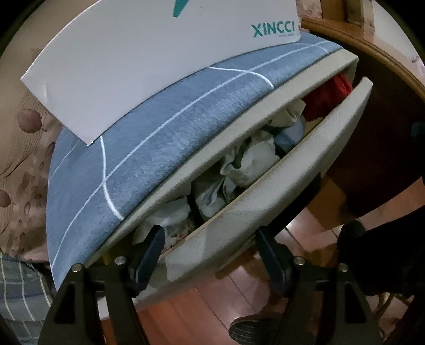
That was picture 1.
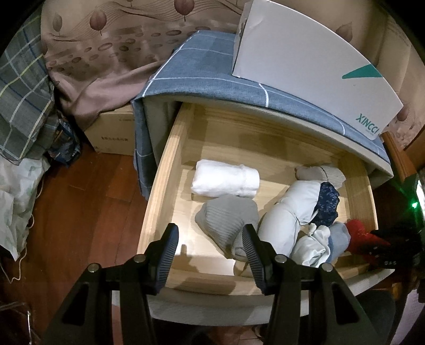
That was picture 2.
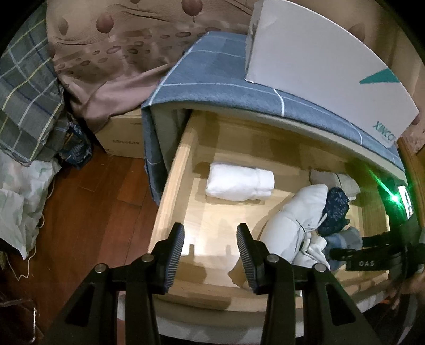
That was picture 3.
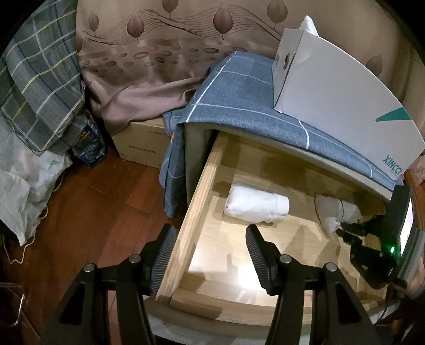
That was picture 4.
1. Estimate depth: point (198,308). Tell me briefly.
Roughly 4.7 in from the viewpoint.
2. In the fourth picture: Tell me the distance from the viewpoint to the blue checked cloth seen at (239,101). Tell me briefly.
Depth: 7.0 in.
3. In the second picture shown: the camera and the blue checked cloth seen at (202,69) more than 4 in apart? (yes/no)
Yes
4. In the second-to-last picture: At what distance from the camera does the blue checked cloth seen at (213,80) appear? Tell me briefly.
6.0 in or so.
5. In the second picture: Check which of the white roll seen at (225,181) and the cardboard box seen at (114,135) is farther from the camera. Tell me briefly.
The more distant is the cardboard box.
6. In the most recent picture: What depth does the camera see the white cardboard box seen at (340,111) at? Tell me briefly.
Maybe 5.4 in.
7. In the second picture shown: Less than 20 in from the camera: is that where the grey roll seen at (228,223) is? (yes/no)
Yes
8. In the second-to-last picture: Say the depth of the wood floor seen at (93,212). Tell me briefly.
20.0 in or so.
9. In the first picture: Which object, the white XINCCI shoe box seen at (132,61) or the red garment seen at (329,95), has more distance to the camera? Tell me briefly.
Farther: the red garment
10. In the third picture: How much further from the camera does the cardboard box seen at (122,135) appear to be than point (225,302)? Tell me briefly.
by 14.9 in
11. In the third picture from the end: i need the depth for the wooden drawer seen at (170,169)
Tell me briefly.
I'd say 7.1 in.
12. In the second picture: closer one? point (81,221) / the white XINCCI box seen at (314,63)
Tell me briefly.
Pretty sure it's the white XINCCI box seen at (314,63).
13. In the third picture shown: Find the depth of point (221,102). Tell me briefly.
Depth: 5.3 in.
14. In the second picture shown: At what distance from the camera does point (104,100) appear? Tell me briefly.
Roughly 15.5 in from the viewpoint.
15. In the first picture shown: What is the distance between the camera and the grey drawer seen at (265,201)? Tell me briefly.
The camera is 3.5 in from the grey drawer seen at (265,201).
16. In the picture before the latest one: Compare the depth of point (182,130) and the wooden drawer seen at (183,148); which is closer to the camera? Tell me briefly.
The closer one is the wooden drawer seen at (183,148).
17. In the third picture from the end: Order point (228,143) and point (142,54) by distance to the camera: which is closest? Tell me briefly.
Looks like point (228,143).
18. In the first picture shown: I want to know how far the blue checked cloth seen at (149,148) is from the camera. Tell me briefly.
Roughly 3.4 in.
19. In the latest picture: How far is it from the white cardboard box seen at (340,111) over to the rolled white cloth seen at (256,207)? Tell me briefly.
The distance is about 6.7 in.
